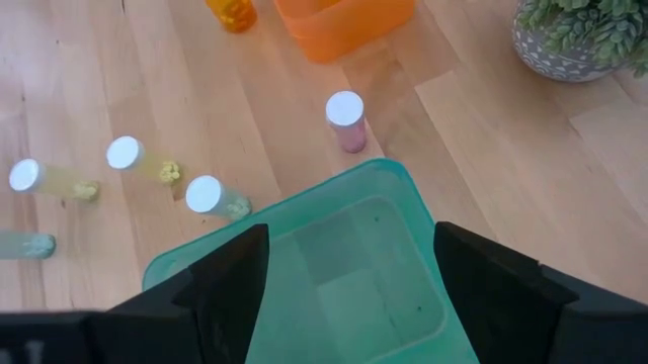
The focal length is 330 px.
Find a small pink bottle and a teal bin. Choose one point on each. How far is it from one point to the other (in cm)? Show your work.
Small pink bottle: at (345, 105), depth ≈ 22.5 cm
Teal bin: at (356, 306), depth ≈ 24.8 cm
Difference across the image ≈ 14.8 cm
Depth difference = 24.8 - 22.5 = 2.3 cm
Distance = √(difference across the image² + depth difference²) = √(14.8² + 2.3²) = 15.0 cm
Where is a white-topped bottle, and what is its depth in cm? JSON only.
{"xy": [213, 198], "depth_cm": 22.3}
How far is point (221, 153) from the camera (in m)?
0.30
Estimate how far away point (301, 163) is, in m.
0.29
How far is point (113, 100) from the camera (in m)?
0.34
